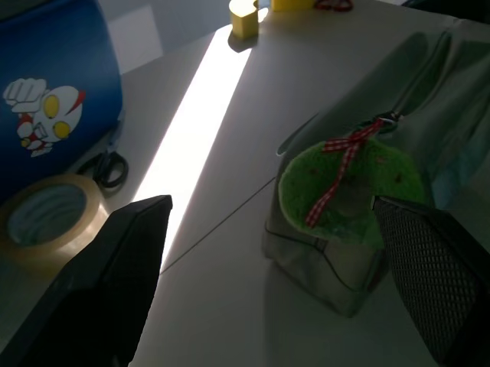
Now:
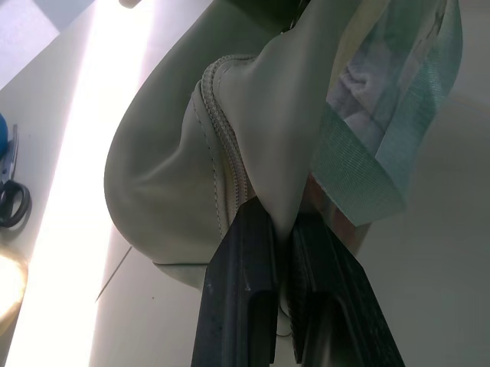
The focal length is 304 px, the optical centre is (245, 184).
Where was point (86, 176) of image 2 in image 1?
[180, 168]
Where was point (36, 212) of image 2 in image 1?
[133, 182]
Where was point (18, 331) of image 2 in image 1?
hidden
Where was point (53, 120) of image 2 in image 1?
[158, 116]
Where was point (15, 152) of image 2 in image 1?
[121, 131]
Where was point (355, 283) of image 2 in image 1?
on the gripper
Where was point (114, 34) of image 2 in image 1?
[220, 66]
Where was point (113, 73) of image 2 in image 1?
[215, 97]
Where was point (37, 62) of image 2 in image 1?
[149, 66]
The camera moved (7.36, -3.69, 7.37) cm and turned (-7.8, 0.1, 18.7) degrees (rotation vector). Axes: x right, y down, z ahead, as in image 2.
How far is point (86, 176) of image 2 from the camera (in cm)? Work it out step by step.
Match in image 1: (180, 168)
Lens distortion: small
Without the rotation = (180, 168) rotated by (7.8, -0.1, -18.7) degrees = (170, 149)
Disparity in x = 170 − 86 = 84 px
Pixels from centre = 170 − 245 = -75 px
Depth = (focal length × move right − pixels from centre × move ahead) ÷ disparity = (304 × 7.36 − (-75) × 7.37) ÷ 84 = (2237.44 − (-552.75)) ÷ 84 = 2790.19 ÷ 84 = 33.2 cm
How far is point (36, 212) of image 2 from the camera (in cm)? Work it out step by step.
Match in image 1: (133, 182)
Lens distortion: small
Without the rotation = (133, 182) rotated by (7.8, -0.1, -18.7) degrees = (131, 177)
Disparity in x = 131 − 36 = 95 px
Pixels from centre = 131 − 245 = -114 px
Depth = (focal length × move right − pixels from centre × move ahead) ÷ disparity = (304 × 7.36 − (-114) × 7.37) ÷ 95 = (2237.44 − (-840.18)) ÷ 95 = 3077.62 ÷ 95 = 32.4 cm
